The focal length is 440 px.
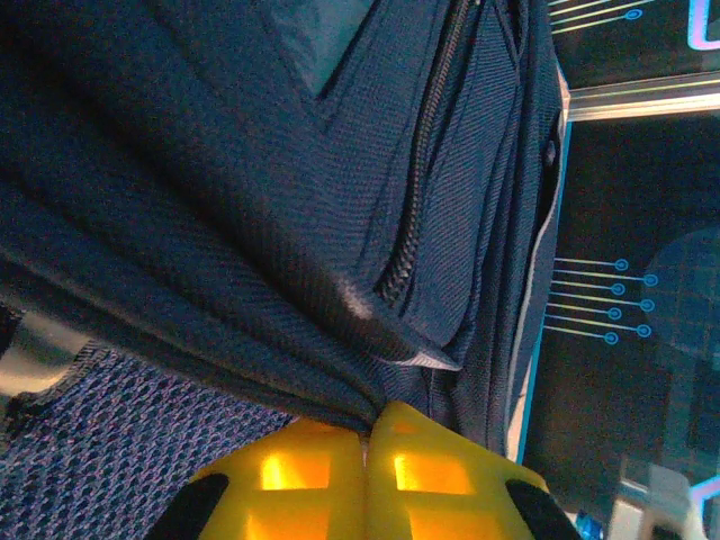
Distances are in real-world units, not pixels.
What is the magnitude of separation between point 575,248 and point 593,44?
294 mm

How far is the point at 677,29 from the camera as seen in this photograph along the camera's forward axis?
530 mm

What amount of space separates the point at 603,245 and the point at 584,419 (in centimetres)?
26.6

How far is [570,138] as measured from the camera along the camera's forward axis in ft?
2.375

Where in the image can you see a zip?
(419,168)

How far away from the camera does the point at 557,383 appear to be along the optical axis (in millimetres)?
687

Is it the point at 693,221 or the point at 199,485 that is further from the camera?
the point at 693,221

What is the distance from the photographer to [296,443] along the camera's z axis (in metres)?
0.073

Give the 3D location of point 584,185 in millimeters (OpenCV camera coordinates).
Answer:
(362, -136, 702)

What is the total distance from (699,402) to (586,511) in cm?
22.2

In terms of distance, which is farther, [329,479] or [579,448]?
[579,448]

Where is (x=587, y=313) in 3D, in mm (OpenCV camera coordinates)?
(353, 68, 674)

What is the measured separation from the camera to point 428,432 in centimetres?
7.7

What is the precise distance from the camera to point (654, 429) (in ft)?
1.981

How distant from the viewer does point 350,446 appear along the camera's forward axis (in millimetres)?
72

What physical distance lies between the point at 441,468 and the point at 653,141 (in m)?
0.756

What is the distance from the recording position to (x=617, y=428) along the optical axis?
2.067ft

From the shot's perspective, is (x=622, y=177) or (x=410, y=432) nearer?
(x=410, y=432)
